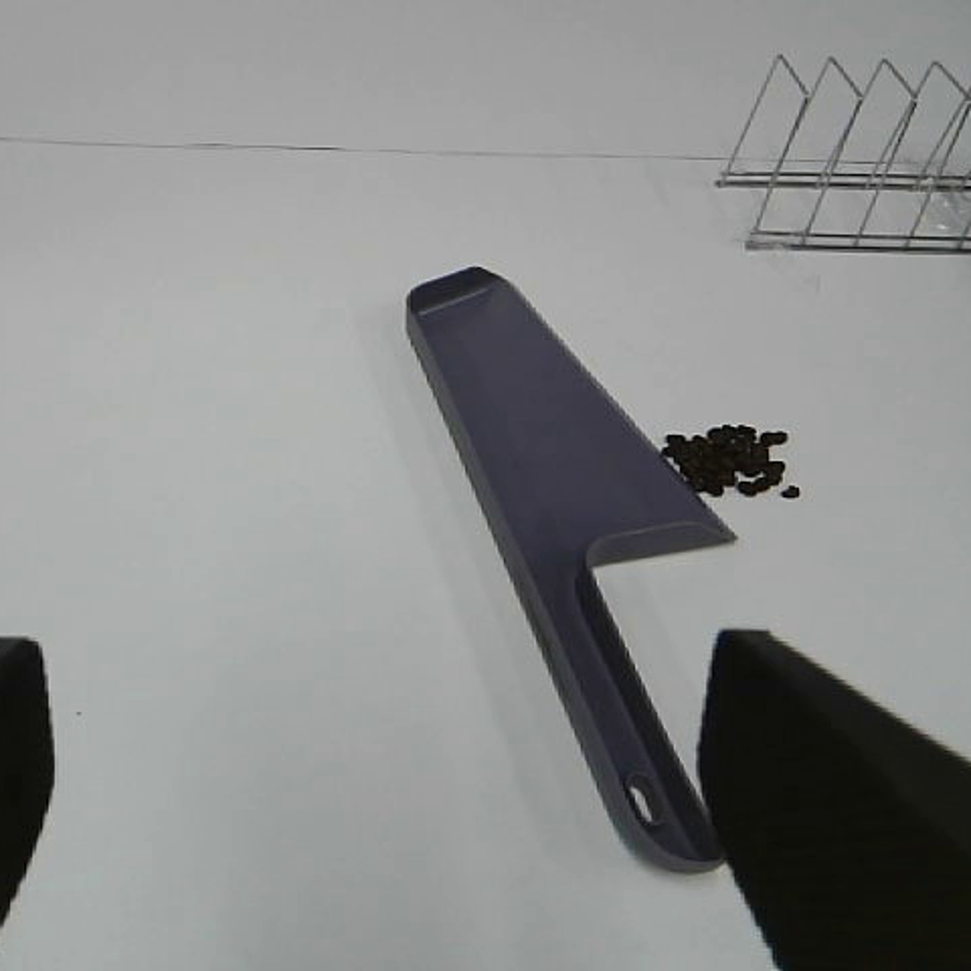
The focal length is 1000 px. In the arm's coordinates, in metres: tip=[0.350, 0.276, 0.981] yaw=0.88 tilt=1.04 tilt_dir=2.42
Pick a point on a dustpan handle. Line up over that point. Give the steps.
Dustpan handle: pixel (630, 761)
Going straight down, the gripper lands: below the image
Offset right in the image ≈ 0.117 m
Offset up in the image ≈ 0.092 m
Image right, in the arm's axes = (cos(yaw), sin(yaw)) = (cos(0.88), sin(0.88)) = (0.637, 0.771)
Image up, in the arm's axes = (-sin(yaw), cos(yaw)) = (-0.771, 0.637)
Move = offset right * image right + offset up * image up = 0.117 * (0.637, 0.771) + 0.092 * (-0.771, 0.637) = (0.004, 0.149) m
New position = tip + move = (0.350, 0.276) + (0.004, 0.149) = (0.354, 0.425) m
Length of the move = sqrt(0.004^2 + 0.149^2) = 0.149 m
Lined up to begin with (within 0.02 m)? 0.149 >= 0.02, so no
